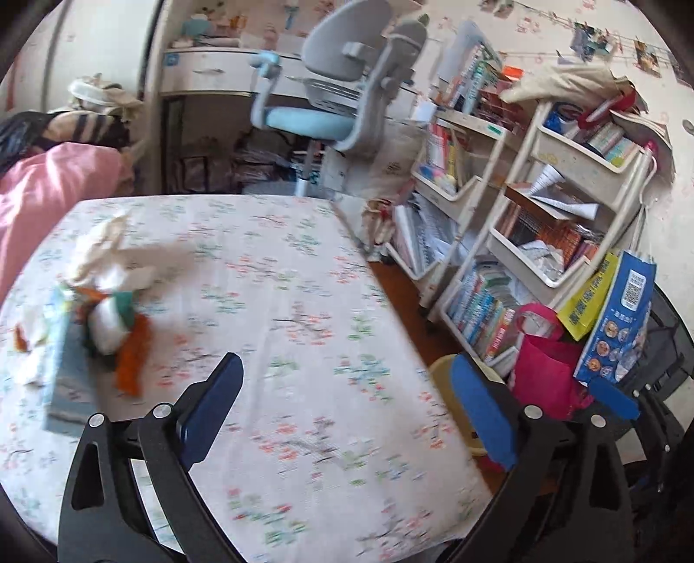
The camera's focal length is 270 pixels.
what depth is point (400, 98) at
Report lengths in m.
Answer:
1.133
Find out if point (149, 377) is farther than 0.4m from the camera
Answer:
Nope
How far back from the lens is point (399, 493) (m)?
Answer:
0.140
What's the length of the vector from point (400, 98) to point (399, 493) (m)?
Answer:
1.504
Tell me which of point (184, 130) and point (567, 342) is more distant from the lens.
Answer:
point (184, 130)
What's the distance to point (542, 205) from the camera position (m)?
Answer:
0.466
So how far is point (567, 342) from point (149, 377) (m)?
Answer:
0.774
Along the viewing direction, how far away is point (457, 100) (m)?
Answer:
0.677
